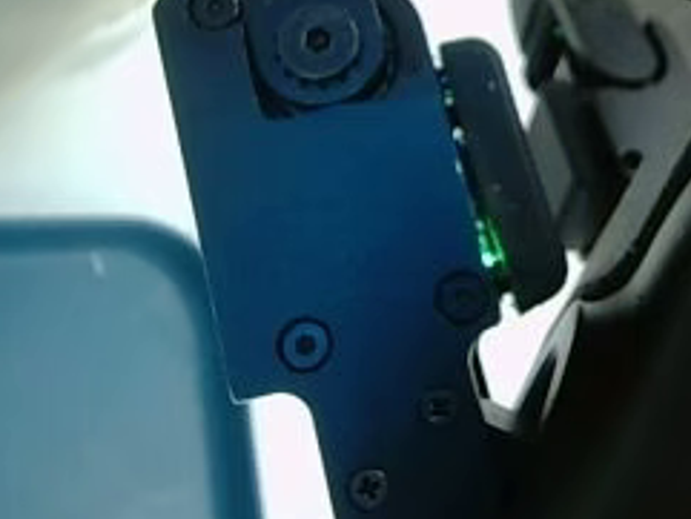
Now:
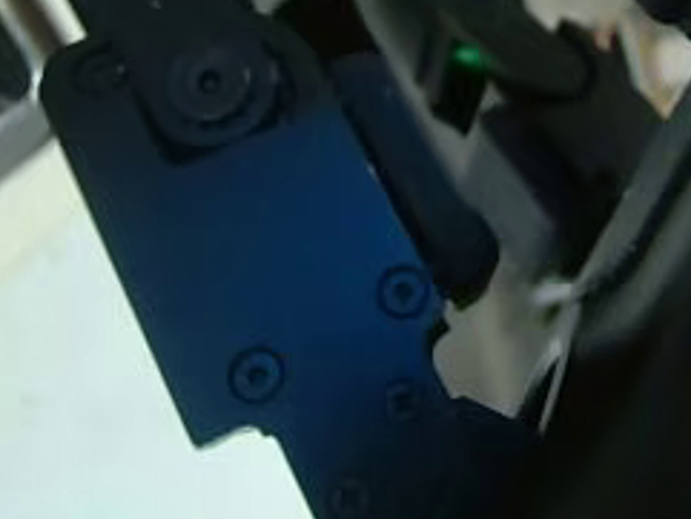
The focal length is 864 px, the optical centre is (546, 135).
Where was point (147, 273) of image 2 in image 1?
on the gripper
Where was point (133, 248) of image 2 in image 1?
on the gripper
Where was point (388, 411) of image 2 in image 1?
on the gripper
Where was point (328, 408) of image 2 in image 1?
on the gripper
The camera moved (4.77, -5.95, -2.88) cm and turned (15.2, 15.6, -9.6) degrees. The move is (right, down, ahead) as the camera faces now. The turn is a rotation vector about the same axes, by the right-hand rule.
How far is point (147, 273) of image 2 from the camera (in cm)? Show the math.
Match in image 1: it moves with the camera, so can't triangulate
Depth: about 7.4 cm
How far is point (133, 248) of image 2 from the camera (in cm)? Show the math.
Match in image 1: it moves with the camera, so can't triangulate
Depth: about 7.4 cm
